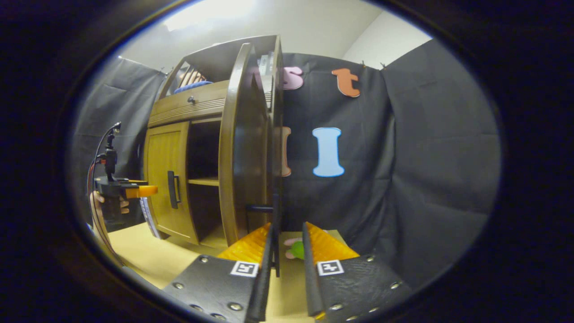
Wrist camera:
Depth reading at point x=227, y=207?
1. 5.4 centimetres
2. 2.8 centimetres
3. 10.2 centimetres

3.

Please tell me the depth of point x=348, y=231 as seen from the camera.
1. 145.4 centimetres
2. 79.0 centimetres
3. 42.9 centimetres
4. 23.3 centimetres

2.

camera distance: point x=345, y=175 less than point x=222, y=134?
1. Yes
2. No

2.

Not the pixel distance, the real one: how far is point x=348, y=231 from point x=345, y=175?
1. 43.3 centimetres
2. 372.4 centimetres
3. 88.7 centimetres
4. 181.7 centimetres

1.

